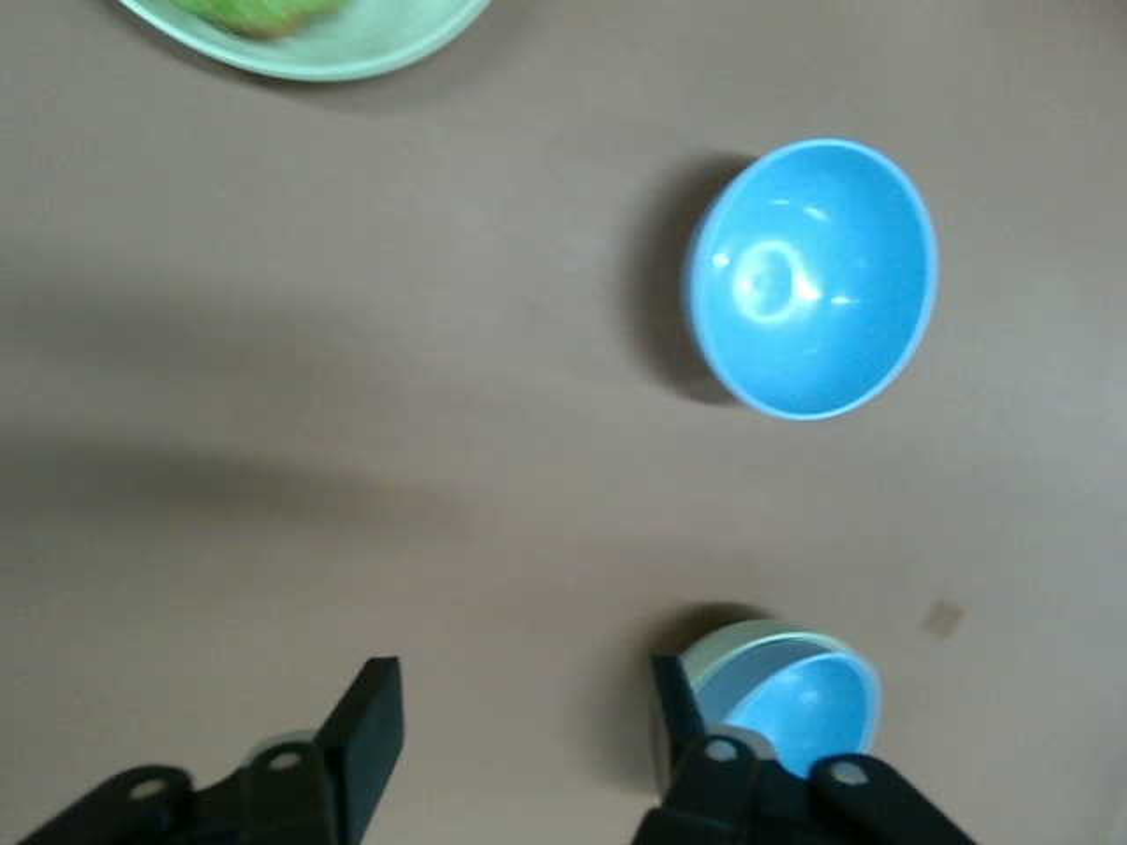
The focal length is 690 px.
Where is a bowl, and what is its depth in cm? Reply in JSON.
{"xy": [812, 264], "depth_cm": 37.6}
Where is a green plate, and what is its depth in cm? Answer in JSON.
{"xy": [374, 36], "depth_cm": 28.7}
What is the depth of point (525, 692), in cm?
39.8
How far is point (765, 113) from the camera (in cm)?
36.3
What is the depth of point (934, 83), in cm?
38.7
